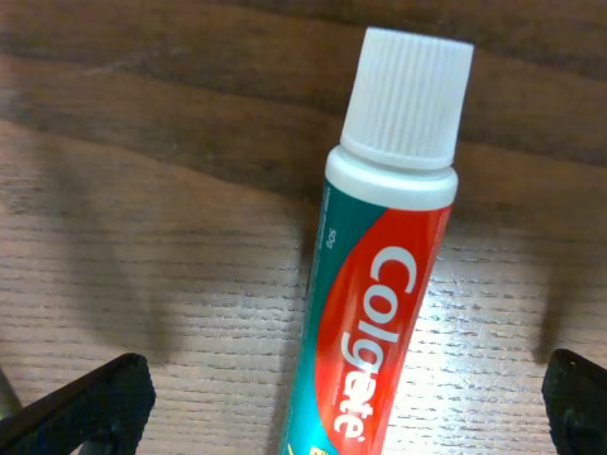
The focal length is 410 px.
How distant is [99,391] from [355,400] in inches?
1.90

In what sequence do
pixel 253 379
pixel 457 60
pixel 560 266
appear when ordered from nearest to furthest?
pixel 457 60, pixel 560 266, pixel 253 379

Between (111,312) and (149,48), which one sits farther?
(111,312)

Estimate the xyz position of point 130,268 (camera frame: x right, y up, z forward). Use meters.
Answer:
(-0.038, -0.009, 0.094)

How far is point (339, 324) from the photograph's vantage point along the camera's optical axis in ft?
0.23

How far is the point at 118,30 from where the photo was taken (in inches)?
2.89

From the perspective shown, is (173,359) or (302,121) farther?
(173,359)

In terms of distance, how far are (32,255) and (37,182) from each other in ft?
0.06

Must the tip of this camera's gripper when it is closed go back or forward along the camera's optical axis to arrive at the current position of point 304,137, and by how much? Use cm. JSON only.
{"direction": "back", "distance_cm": 1.7}

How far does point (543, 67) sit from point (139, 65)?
71 millimetres

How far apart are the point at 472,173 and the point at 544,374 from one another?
0.06 metres

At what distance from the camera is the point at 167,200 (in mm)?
86

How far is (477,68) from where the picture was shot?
0.229ft

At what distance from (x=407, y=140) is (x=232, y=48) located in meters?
0.04

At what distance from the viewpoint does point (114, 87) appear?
0.08 meters

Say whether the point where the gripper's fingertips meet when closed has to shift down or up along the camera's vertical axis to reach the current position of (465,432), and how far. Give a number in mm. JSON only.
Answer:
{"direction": "down", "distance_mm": 22}

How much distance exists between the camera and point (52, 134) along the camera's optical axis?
0.271 feet

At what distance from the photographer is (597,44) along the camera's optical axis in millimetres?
66

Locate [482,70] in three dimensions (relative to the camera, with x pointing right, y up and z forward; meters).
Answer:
(0.032, 0.028, 0.070)

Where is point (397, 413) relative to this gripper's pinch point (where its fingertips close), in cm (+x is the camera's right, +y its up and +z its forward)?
(1.7, -1.5, 1.1)

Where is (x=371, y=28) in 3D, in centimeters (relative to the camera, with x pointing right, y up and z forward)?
(1.2, 3.4, 6.9)

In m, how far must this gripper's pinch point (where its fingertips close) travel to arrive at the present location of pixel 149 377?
0.04

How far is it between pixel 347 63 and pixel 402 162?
24 mm

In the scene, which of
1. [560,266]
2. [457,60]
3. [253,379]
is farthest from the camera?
[253,379]

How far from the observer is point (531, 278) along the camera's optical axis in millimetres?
86

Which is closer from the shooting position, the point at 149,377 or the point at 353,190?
the point at 353,190

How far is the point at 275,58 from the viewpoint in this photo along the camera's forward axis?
73mm
